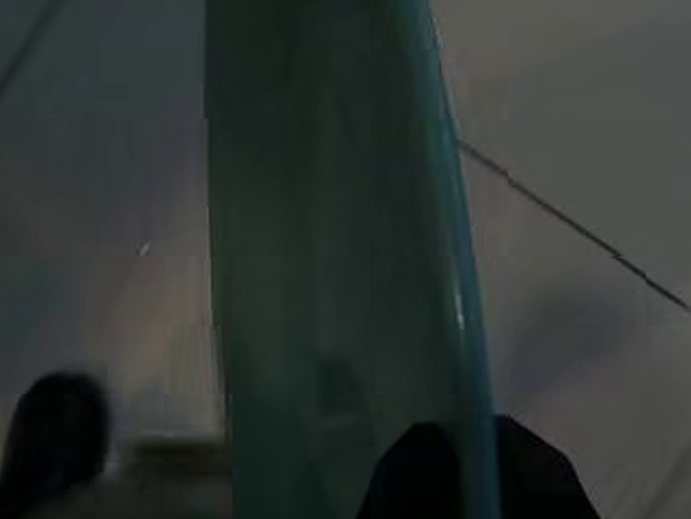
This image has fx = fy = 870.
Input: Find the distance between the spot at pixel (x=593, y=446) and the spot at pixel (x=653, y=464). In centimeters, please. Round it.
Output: 5 centimeters.
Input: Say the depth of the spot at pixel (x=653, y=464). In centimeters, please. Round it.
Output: 64 centimeters.
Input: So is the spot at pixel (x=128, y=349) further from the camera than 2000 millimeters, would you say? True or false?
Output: False.
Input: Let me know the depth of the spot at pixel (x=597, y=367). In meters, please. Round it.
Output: 0.65 meters.
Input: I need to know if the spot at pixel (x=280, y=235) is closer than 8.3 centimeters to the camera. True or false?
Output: False.
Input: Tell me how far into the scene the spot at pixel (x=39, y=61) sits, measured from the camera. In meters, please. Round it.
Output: 0.73 meters.
